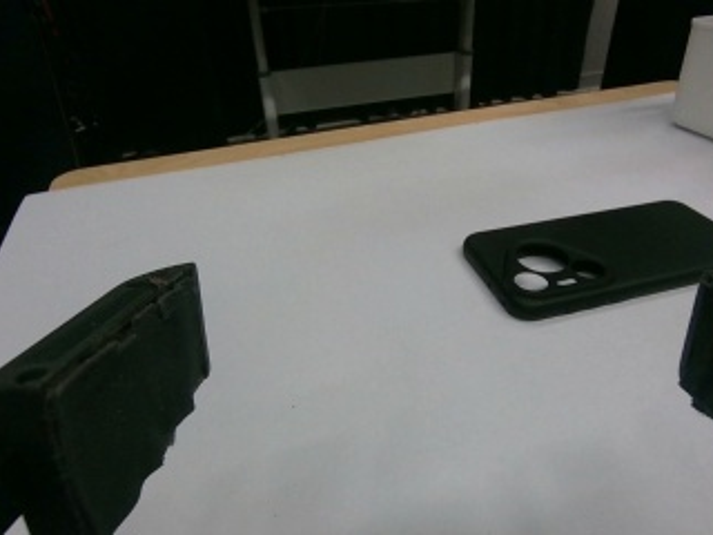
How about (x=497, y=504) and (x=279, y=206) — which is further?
(x=279, y=206)

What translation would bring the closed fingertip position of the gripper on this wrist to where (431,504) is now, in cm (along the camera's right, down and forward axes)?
(0.7, 8.2, 5.8)

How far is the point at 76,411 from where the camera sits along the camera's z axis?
62 millimetres

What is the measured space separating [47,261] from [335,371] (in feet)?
0.683

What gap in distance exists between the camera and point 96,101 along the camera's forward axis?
1757mm

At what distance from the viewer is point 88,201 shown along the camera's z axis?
381 mm

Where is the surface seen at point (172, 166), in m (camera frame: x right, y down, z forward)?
(-0.174, -0.097, 0.477)

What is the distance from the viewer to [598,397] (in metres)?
0.199

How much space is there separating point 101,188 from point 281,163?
14.2 centimetres

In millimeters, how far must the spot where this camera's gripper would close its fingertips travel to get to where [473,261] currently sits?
174

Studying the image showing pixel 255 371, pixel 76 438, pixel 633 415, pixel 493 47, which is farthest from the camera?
pixel 493 47

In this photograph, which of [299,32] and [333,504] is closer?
[333,504]

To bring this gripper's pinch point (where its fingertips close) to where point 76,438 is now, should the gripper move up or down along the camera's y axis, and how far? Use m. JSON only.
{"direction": "down", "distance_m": 0.019}

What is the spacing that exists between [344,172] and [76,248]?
0.197m

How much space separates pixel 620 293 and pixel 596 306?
0.015 m

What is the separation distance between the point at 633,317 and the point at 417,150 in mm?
253

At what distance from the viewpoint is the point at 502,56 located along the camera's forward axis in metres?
2.245

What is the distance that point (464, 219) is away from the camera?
0.327 meters

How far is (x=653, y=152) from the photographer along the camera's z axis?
40.4cm

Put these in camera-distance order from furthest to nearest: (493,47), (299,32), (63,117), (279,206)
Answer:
(493,47)
(299,32)
(63,117)
(279,206)

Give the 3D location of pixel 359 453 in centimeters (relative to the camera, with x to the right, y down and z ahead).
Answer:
(0.2, 7.2, 18.7)

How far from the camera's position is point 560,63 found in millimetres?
2328

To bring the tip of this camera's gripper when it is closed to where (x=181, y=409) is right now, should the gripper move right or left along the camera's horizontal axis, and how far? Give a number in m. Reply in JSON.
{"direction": "left", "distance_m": 0.049}

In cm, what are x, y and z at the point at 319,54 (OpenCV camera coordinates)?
(-12.4, -74.1, 169.8)

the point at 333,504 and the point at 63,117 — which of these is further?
the point at 63,117

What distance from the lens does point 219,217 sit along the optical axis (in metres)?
0.351

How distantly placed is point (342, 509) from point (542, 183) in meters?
0.288
